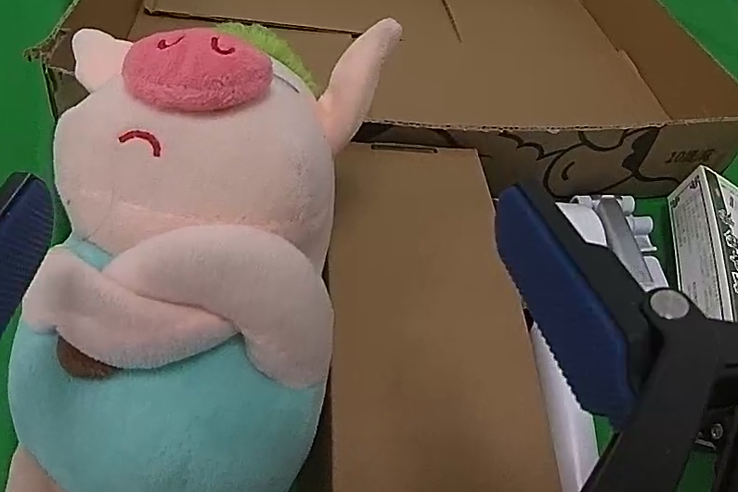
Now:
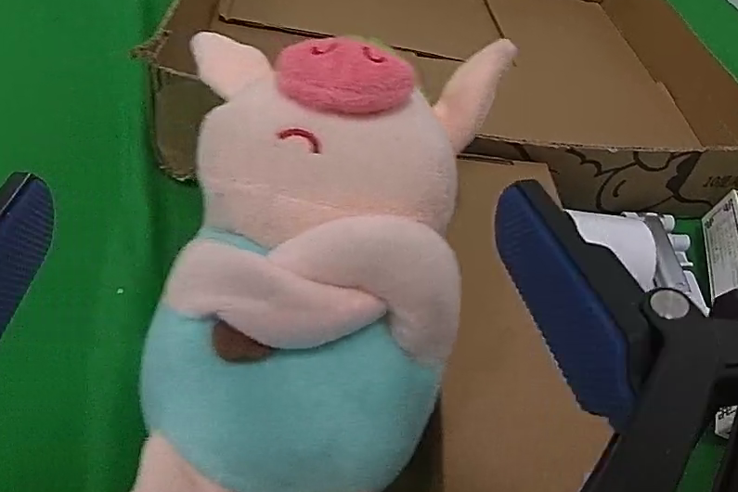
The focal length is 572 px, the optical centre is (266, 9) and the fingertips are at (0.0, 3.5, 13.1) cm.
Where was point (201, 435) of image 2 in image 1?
[57, 452]
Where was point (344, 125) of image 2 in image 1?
[189, 125]
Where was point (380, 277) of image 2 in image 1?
[221, 293]
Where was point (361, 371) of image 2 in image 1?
[211, 395]
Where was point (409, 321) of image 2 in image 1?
[258, 343]
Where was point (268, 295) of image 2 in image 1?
[96, 312]
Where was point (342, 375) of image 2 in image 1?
[190, 398]
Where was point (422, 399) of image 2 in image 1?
[290, 425]
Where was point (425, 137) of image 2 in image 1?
[281, 135]
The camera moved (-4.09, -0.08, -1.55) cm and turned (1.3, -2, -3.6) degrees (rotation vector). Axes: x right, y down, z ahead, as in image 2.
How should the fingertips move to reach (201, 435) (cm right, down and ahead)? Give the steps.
Match in image 1: (57, 452)
Lens distortion: too large to triangulate
Depth ≈ 13.0 cm
Right of the camera ≈ -1.9 cm
Down from the camera ≈ 12.2 cm
From the fingertips = (right, down, depth) - fingertips = (-1.9, 12.2, 13.0) - (0.0, 3.5, 13.1) = (-1.9, 8.7, -0.1) cm
Between the fingers? no
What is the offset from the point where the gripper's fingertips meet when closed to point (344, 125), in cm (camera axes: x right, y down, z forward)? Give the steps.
Match in image 1: (189, 125)
Lens distortion: small
Corrected for the turn = (189, 125) rotated by (-1.3, 2, 3.6) degrees = (201, 134)
Disparity in x = 201 - 344 = -143 px
Pixels from centre = 201 - 266 = -65 px
Depth = (focal length * move right - pixels from centre * move ahead) / disparity = (572 * (-4.09) - (-65) * (-1.55)) / (-143) = (-2339.48 - 100.75) / (-143) = -2440.23 / (-143) = 17.1 cm
Right of the camera = (x - centre x) * depth / focal length = (344 - 266) * 17.1 / 572 = 2.3 cm
Down from the camera = (y - centre y) * depth / focal length = (125 - 9) * 17.1 / 572 = 3.5 cm
From the fingertips = (right, down, depth) - fingertips = (2.3, 3.5, 17.1) - (0.0, 3.5, 13.1) = (2.3, 0.0, 4.0) cm
Between the fingers? no
